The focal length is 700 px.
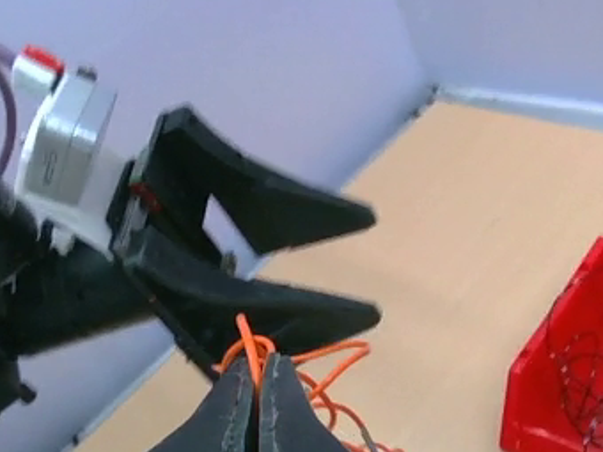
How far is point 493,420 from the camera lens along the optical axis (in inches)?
22.20

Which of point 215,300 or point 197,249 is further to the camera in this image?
point 197,249

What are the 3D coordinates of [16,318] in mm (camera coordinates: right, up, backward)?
(-150, -49, -362)

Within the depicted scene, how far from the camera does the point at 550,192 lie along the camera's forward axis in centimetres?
72.5

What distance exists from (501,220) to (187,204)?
17.82 inches

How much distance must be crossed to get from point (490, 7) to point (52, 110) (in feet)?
2.134

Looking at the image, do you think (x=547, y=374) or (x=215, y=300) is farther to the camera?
(x=547, y=374)

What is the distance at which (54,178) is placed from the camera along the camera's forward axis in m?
0.286

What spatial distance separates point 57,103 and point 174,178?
83 mm

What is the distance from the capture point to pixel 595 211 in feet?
2.227

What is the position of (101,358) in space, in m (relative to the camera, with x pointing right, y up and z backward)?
(-0.233, -0.155, -0.802)

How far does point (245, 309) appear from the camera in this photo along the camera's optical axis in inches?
12.16

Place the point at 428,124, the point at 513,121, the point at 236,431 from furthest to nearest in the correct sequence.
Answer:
the point at 428,124 → the point at 513,121 → the point at 236,431

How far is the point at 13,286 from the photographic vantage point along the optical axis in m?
0.357

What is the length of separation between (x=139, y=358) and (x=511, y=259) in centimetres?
44.3

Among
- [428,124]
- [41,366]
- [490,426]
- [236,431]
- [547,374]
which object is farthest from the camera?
[428,124]

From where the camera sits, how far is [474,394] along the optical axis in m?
0.591

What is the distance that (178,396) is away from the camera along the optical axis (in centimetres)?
74.6

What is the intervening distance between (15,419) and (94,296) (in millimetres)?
503

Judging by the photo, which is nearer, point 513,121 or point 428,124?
point 513,121

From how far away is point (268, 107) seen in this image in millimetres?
854

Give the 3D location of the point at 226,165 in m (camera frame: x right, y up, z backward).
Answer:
(-0.039, 0.031, -0.367)

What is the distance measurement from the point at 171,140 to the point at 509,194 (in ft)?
1.590
